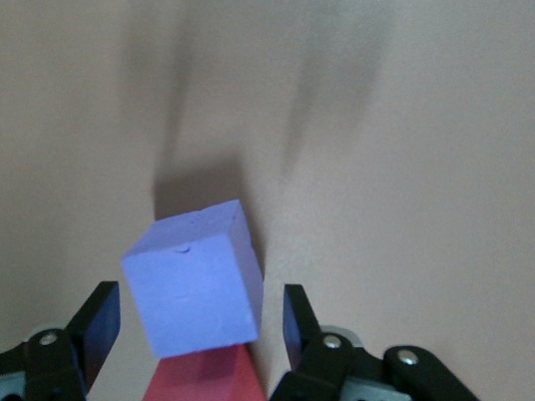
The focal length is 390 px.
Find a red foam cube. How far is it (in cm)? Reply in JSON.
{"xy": [203, 376], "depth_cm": 23.6}
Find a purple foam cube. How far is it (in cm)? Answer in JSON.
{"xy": [195, 285], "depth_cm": 19.2}
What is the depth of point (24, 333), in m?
0.286
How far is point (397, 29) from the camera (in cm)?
21.1
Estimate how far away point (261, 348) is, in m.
0.263
